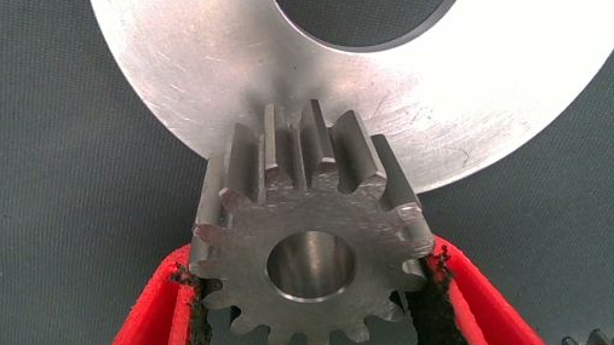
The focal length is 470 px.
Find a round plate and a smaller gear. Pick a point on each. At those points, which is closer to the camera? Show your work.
Round plate: at (187, 21), depth ≈ 11.3 cm
Smaller gear: at (309, 245), depth ≈ 8.8 cm
Comparison: 8.8 < 11.3
Answer: smaller gear
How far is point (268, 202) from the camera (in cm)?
7.5
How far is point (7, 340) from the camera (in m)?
0.16
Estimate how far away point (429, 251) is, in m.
0.08
